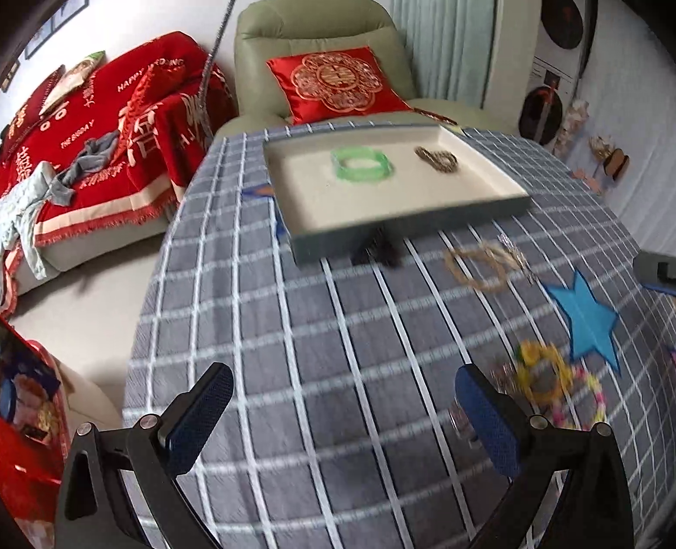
Operator: Guess how far the spot at pixel 452,501 is from the lens. Roughly is fine.
Robot: Roughly 106 mm from the viewpoint.
Operator: Is the spot at pixel 329,499 more distant from the camera than 90 mm? Yes or no?
Robot: yes
Operator: Relative to the camera, is the spot at pixel 508,313 nearer than the spot at pixel 388,120? Yes or no?
Robot: yes
Operator: So how far away from us is the spot at pixel 262,75 in this picture? Roughly is fine.
Robot: I'd estimate 802 mm.
Operator: How far into the scene is the spot at pixel 222,358, counting from the camera? Roughly is fine.
Robot: About 174 mm from the camera.
Operator: At what distance from the camera does the spot at pixel 230,328 appear? Roughly is fine.
Robot: It's roughly 190 mm from the lens.
Operator: Please estimate how far the spot at pixel 508,313 lies from the spot at pixel 230,328. Roughly is fine.
Robot: Approximately 226 mm.
